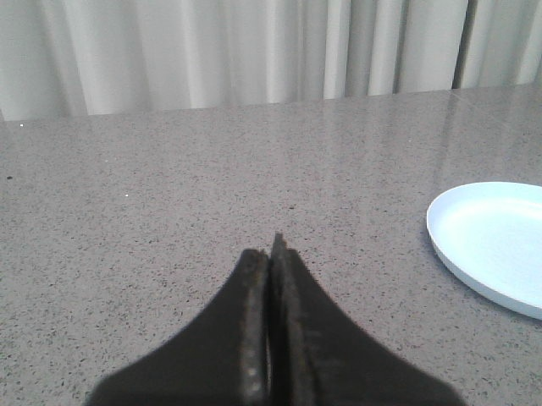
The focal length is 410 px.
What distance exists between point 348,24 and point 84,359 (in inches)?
24.29

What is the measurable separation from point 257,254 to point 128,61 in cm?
64.8

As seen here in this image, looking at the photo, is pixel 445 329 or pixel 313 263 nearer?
pixel 445 329

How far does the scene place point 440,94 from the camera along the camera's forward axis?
75.1cm

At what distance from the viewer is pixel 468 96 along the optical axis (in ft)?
2.409

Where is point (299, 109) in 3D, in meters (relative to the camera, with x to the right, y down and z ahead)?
(0.047, -0.127, 0.702)

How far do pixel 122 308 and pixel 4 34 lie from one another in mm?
523

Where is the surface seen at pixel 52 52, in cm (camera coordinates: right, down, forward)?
(-34.8, -21.1, 66.7)

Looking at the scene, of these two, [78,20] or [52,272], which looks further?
[78,20]

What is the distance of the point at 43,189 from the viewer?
19.39 inches

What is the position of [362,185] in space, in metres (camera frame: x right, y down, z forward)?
(0.104, 0.002, 0.479)

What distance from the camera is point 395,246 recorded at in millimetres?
384

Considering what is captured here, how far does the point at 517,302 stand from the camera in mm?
303

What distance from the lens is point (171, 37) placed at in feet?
2.191

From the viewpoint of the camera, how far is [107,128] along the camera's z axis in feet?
2.124

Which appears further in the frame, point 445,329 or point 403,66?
point 403,66

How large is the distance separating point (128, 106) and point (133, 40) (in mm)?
108

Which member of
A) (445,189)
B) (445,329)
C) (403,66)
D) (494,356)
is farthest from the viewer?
(403,66)

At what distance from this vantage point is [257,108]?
711mm

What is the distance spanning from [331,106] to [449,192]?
1.084 ft

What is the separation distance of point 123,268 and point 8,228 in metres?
0.150

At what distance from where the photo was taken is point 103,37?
0.648 meters

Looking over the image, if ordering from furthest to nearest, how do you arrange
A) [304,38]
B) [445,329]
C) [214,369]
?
[304,38] > [445,329] > [214,369]
